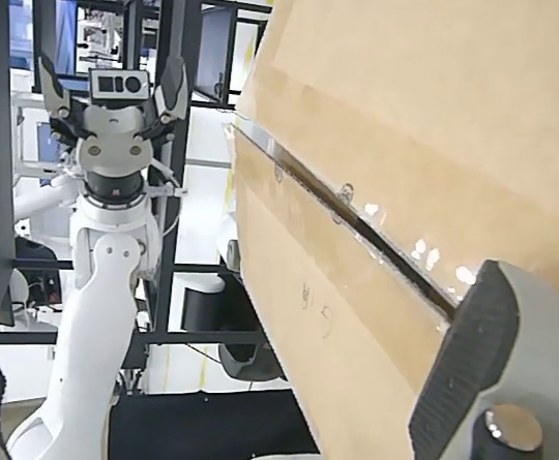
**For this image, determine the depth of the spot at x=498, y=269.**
around 9.8 centimetres

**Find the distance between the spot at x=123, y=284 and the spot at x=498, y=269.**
around 52.3 centimetres

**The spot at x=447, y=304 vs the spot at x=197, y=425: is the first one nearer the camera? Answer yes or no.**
yes

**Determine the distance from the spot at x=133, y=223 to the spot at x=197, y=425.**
around 65.2 centimetres

